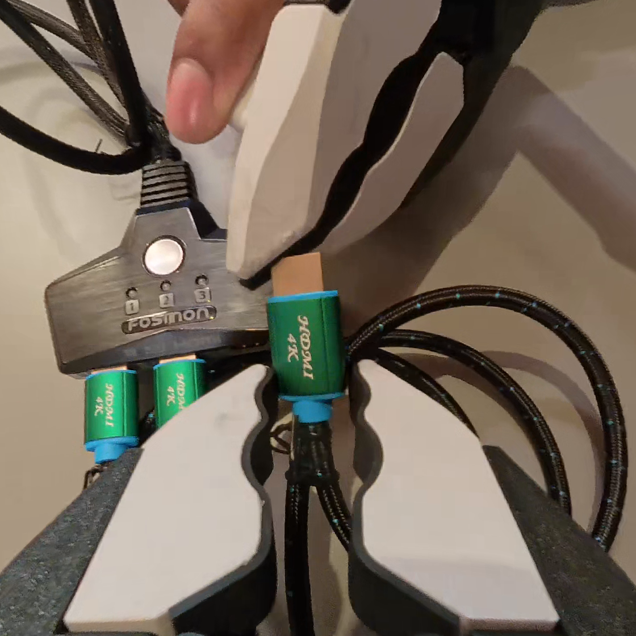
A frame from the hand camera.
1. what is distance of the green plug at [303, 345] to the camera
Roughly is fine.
5 inches
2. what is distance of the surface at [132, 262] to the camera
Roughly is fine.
7 inches
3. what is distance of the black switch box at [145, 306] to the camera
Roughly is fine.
7 inches
